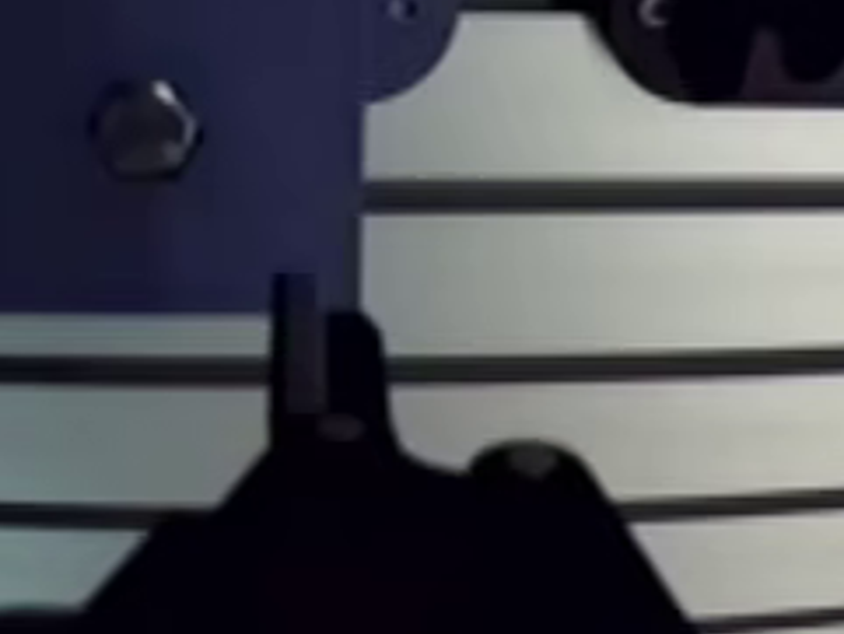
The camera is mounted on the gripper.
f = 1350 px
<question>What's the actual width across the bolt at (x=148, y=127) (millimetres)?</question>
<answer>18 millimetres.</answer>
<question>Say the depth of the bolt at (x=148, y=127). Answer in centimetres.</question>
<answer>22.5 centimetres.</answer>
